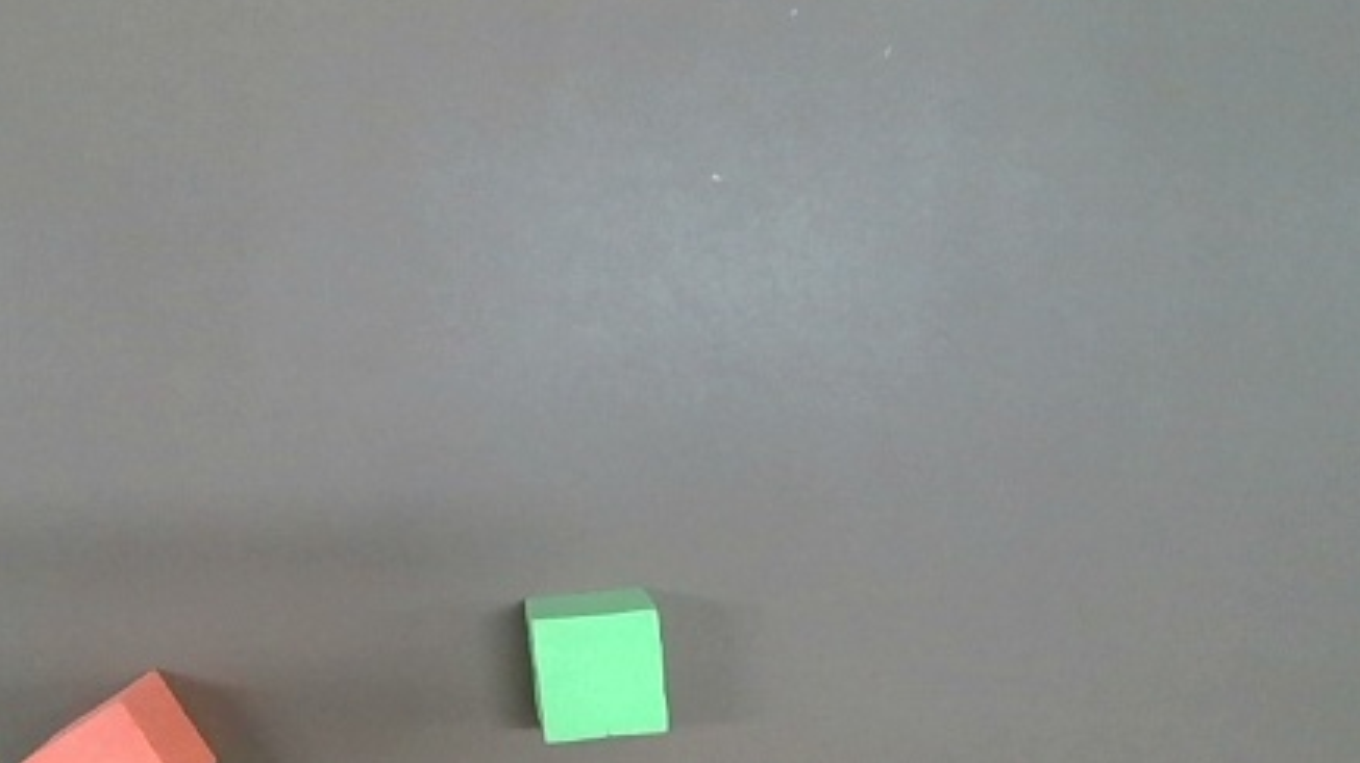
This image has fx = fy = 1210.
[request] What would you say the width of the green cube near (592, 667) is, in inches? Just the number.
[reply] 2.6
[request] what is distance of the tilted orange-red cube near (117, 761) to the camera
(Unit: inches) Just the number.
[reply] 22.7
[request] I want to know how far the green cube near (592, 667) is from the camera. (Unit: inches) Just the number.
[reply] 22.1
